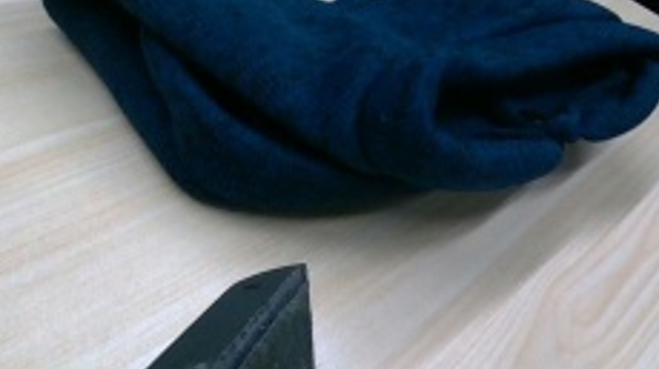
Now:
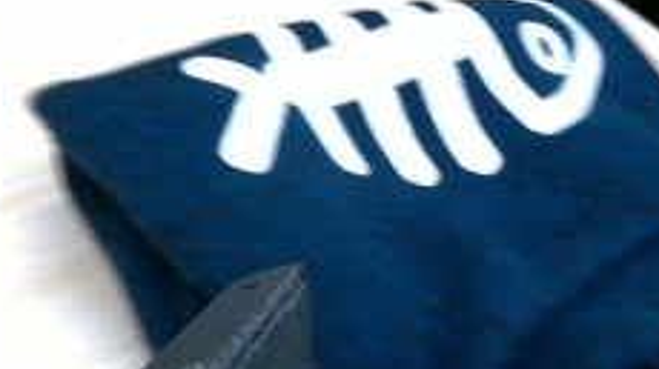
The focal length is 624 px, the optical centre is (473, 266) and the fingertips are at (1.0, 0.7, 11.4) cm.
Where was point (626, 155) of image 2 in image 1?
out of view
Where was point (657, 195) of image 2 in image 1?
[510, 5]
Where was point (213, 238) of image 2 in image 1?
out of view
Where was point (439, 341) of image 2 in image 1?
[333, 62]
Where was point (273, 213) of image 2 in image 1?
out of view
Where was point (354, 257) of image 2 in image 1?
[269, 16]
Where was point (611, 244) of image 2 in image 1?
[471, 31]
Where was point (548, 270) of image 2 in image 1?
[421, 42]
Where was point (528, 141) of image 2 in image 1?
out of view
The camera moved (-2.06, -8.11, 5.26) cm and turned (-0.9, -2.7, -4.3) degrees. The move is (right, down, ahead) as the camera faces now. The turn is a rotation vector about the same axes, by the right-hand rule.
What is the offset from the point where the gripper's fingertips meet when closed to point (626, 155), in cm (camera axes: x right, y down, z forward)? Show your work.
Match in image 1: out of view, so can't triangulate
Estimated depth ≈ 19.0 cm
Right of the camera = (x − centre x) × depth ÷ focal length = (626 − 473) × 19.0 ÷ 624 = 4.7 cm
Down from the camera = (y − centre y) × depth ÷ focal length = (155 − 266) × 19.0 ÷ 624 = -3.4 cm
Offset = (right, down, depth) − fingertips = (4.7, -3.4, 19.0) − (1.0, 0.7, 11.4) = (3.7, -4.1, 7.6) cm
Between the fingers? no
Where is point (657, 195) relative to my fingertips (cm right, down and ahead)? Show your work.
Match in image 1: (510, 5)
Lens distortion: small
Corrected for the turn = (510, 5) rotated by (0.9, 2.7, 4.3) degrees = (560, -3)
Shift in y = -3 − 195 = -198 px
Pixels from centre = -3 − 266 = -269 px
Depth = (focal length × move down − pixels from centre × move ahead) ÷ shift = (624 × (-8.11) − (-269) × 5.26) ÷ (-198) = (-5060.64 − (-1414.94)) ÷ (-198) = -3645.7 ÷ (-198) = 18.4 cm
Right of the camera = (x − centre x) × depth ÷ focal length = (657 − 473) × 18.4 ÷ 624 = 5.4 cm
Down from the camera = (y − centre y) × depth ÷ focal length = (195 − 266) × 18.4 ÷ 624 = -2.1 cm
Offset = (right, down, depth) − fingertips = (5.4, -2.1, 18.4) − (1.0, 0.7, 11.4) = (4.4, -2.8, 7.0) cm
Between the fingers? no
